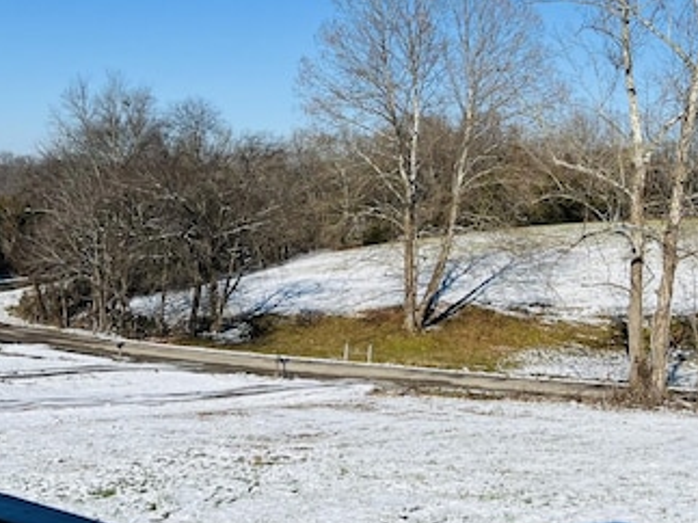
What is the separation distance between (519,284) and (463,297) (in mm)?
2806

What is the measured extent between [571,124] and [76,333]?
23261 mm

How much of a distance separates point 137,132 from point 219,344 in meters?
20.8

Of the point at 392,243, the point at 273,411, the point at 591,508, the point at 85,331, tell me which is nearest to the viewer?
the point at 591,508

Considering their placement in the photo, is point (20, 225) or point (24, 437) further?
point (20, 225)

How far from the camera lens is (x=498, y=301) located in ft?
126

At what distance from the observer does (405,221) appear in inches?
1392

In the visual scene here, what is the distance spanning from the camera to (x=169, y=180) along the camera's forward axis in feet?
130

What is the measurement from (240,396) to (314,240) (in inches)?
1092

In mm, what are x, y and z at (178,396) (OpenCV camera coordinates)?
(-3559, 2817, 21656)

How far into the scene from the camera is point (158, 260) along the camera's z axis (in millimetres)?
40301

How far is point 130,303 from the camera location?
41.8m

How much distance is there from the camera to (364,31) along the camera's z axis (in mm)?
33982

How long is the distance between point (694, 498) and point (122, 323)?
107ft

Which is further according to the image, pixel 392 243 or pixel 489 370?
pixel 392 243

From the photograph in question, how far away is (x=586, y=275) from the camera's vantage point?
136 ft

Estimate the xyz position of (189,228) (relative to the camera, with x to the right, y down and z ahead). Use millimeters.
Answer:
(-6077, -1298, 39181)

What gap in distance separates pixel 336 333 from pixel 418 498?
2639 cm

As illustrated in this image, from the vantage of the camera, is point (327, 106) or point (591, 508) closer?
point (591, 508)

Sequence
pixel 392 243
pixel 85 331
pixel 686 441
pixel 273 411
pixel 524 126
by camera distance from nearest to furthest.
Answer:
pixel 686 441 → pixel 273 411 → pixel 524 126 → pixel 85 331 → pixel 392 243

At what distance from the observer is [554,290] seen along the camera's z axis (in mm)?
39934

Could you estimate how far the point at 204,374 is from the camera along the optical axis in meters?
26.6

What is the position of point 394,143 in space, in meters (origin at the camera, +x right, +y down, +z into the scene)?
(1.56, -4.03, 34.56)
